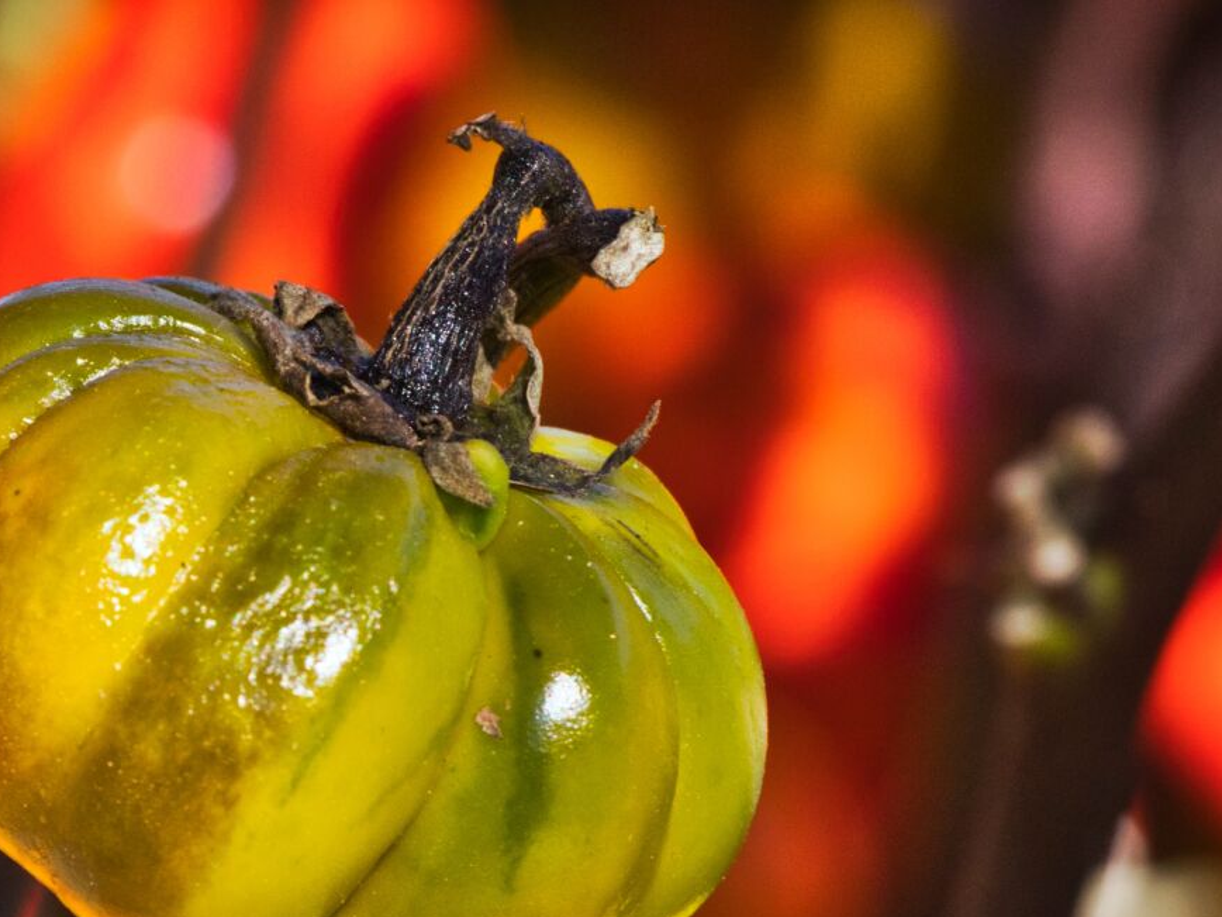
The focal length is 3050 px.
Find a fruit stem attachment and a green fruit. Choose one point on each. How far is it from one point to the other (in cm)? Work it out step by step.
Fruit stem attachment: at (459, 327), depth ≈ 15.1 cm
Green fruit: at (297, 661), depth ≈ 13.7 cm
Offset in the image plane ≈ 1.8 cm
Depth offset = 15.1 - 13.7 = 1.4 cm
Total distance = sqrt(offset in the image plane^2 + depth offset^2) = sqrt(1.8^2 + 1.4^2) = 2.3 cm
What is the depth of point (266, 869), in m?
0.138
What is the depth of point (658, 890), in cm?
14.6
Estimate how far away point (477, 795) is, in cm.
14.3
